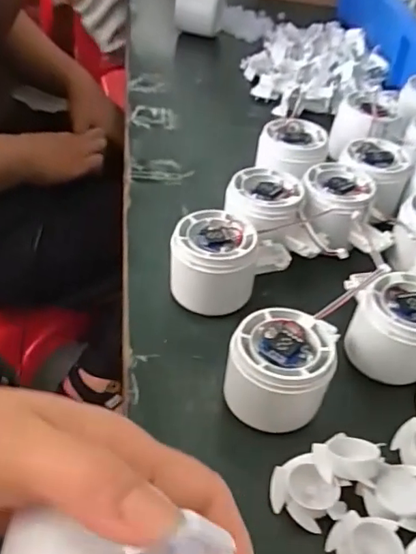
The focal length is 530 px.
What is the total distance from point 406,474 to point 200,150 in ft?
1.32

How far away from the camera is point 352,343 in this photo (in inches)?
13.47

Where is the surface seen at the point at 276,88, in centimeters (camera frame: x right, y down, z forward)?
(7.5, -19.7, 64.0)

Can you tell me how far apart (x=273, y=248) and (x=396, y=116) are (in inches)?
8.66

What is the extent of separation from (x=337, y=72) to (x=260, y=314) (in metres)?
0.41

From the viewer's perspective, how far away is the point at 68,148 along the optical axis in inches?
28.26

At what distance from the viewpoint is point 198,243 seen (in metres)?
0.36

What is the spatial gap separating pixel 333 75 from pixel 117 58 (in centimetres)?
62.9

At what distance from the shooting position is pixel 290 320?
30.8cm

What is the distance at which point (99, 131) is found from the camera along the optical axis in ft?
2.43

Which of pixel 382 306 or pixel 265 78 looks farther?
pixel 265 78

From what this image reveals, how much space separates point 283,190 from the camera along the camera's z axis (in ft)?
1.37

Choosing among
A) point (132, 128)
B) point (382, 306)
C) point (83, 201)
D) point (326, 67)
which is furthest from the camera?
point (83, 201)

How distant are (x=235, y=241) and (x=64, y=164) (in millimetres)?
426

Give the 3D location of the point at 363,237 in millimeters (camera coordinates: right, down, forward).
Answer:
(120, -25, 427)

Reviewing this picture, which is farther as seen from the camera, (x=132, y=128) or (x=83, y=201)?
(x=83, y=201)

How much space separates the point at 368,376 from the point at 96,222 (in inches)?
18.50

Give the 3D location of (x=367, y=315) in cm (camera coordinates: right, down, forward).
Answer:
(9.8, 2.7, 32.9)

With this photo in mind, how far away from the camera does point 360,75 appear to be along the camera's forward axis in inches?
24.93

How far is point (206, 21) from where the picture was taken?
75.4 centimetres

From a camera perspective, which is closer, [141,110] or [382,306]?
[382,306]

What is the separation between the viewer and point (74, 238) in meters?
0.72

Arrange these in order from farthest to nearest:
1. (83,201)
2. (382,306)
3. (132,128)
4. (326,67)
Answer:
1. (83,201)
2. (326,67)
3. (132,128)
4. (382,306)
